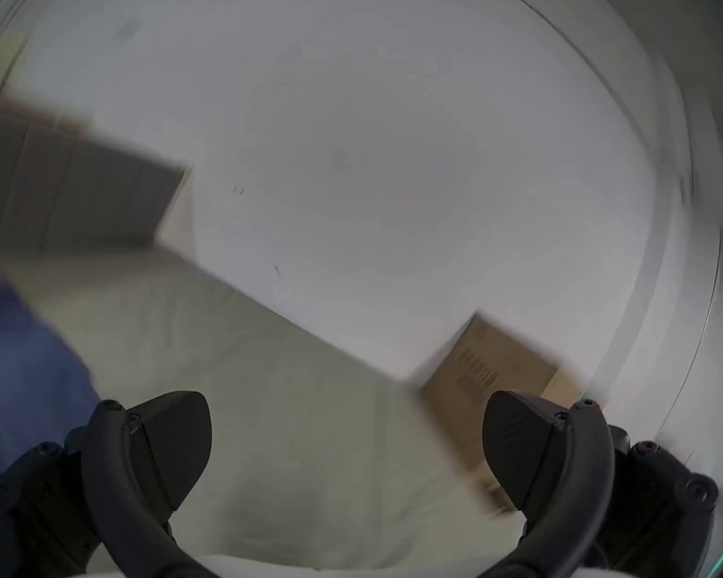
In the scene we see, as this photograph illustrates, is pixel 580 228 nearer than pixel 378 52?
No

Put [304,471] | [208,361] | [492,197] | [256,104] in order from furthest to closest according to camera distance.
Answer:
[492,197] > [256,104] > [208,361] > [304,471]

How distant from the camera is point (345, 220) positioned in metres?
1.098

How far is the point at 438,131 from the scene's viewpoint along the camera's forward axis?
1.061 m

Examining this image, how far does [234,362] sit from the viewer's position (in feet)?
2.086

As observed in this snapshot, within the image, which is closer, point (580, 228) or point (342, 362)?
point (342, 362)

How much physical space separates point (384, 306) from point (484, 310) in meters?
0.519

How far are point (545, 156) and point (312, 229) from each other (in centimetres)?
129.4

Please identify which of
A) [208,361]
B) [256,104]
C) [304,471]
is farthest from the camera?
[256,104]

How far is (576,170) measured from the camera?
3.850ft

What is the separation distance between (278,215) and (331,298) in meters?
0.416

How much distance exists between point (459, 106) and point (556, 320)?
1305 millimetres

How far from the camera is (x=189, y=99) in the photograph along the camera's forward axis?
87.8 centimetres

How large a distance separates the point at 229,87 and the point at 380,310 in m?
1.252

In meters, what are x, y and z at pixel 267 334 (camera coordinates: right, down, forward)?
(-0.329, 0.162, 0.906)

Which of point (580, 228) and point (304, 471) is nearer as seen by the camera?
point (304, 471)

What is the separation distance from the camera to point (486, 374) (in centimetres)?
99.8

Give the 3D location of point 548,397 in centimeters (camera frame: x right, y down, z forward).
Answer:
(61.2, 36.3, 70.8)

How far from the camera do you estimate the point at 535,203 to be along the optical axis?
3.876 feet

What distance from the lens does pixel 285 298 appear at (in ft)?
3.710

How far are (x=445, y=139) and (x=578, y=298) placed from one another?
1.257 meters

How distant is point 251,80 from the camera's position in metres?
0.908

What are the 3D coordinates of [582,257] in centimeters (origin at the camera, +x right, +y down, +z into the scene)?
(134.5, -16.5, 128.7)
